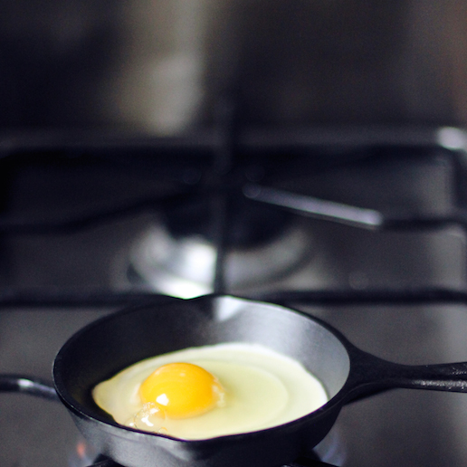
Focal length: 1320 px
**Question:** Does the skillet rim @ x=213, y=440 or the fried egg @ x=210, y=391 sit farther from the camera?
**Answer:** The farther one is the fried egg.

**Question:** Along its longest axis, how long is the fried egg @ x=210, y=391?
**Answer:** About 13.0 cm.

